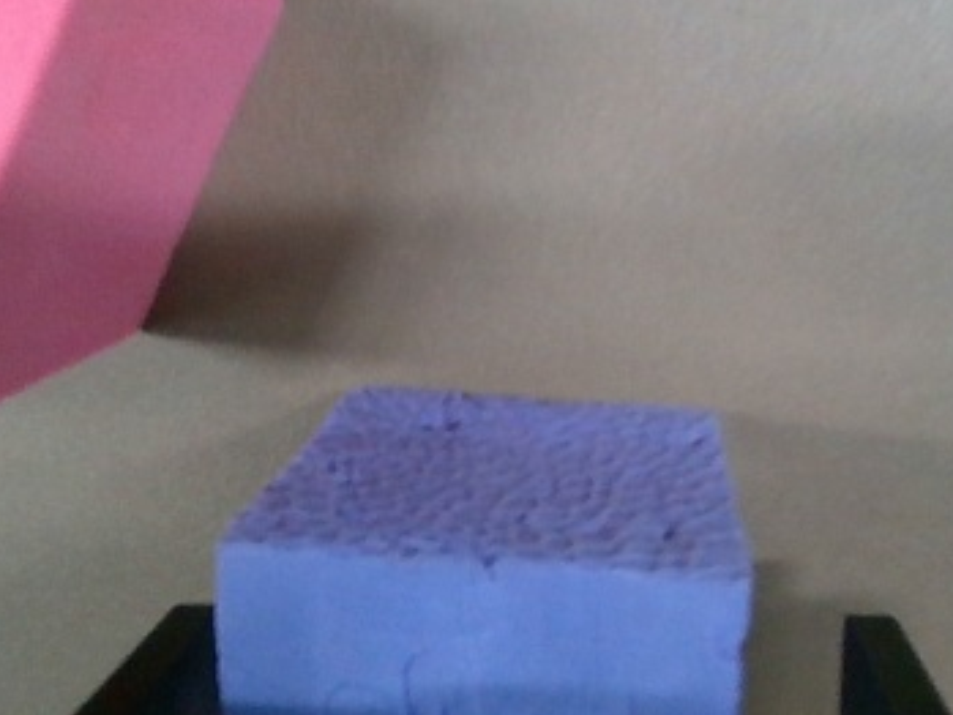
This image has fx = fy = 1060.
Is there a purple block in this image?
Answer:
Yes
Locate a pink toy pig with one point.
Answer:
This image doesn't seem to have a pink toy pig in it.
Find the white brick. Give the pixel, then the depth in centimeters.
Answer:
This photo doesn't show any white brick.
